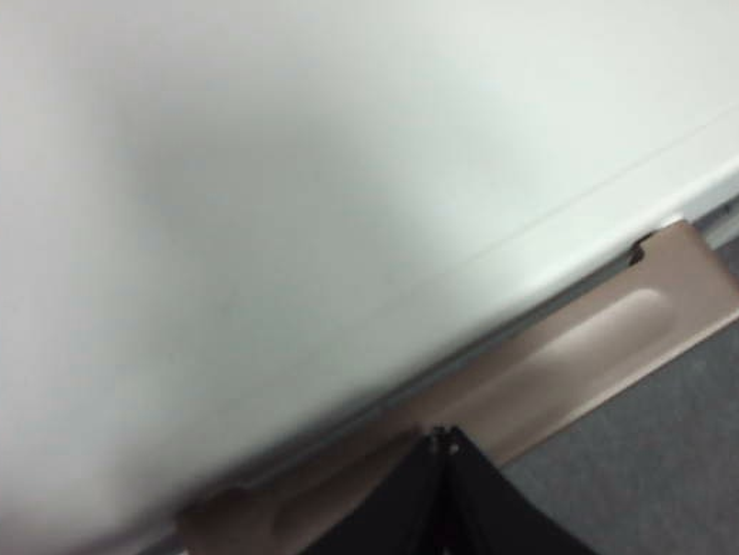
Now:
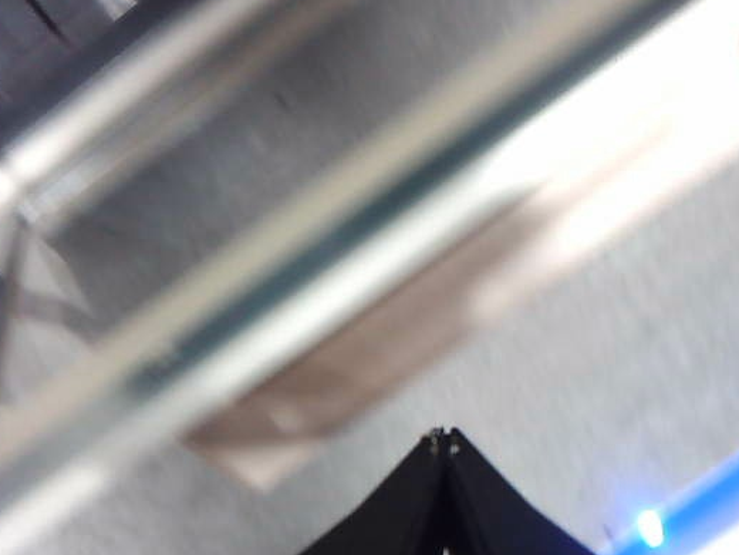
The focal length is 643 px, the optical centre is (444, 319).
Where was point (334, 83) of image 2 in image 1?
hidden
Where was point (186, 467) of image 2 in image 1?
out of view
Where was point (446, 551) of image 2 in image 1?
on the gripper
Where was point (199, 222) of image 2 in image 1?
hidden
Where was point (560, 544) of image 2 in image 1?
on the gripper
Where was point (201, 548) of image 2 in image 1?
out of view
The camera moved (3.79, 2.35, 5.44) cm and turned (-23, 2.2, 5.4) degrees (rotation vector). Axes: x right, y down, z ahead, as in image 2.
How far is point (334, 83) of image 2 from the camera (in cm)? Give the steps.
Match in image 1: hidden, so can't triangulate
Estimated depth ≈ 27.9 cm
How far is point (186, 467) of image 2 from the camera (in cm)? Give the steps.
Match in image 1: out of view, so can't triangulate
Estimated depth ≈ 30.4 cm
